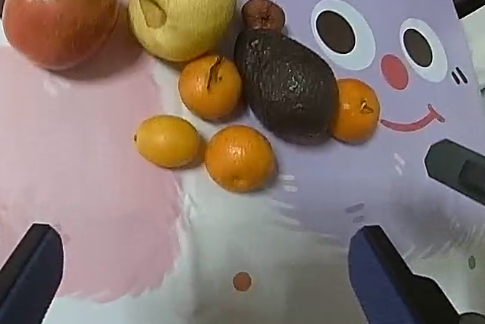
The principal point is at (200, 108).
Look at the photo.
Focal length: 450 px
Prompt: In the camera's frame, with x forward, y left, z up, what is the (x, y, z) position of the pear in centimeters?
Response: (24.2, 1.1, 5.9)

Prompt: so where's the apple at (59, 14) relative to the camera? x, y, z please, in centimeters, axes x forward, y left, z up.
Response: (22.8, 7.6, 5.4)

